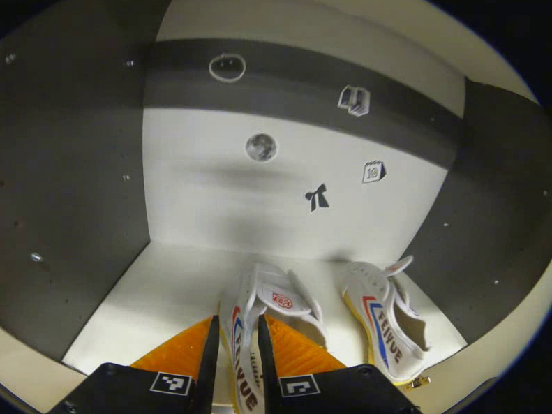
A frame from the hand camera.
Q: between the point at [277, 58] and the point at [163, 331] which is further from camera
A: The point at [277, 58].
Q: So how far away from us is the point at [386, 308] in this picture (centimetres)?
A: 17.8 centimeters.
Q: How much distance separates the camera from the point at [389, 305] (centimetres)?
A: 17.7 centimeters.
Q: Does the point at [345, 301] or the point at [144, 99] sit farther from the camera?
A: The point at [345, 301].
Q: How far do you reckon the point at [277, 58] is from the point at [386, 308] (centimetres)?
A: 32.4 centimeters.
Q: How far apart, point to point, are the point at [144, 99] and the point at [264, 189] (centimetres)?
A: 21.2 centimeters.
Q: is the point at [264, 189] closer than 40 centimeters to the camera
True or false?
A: True.
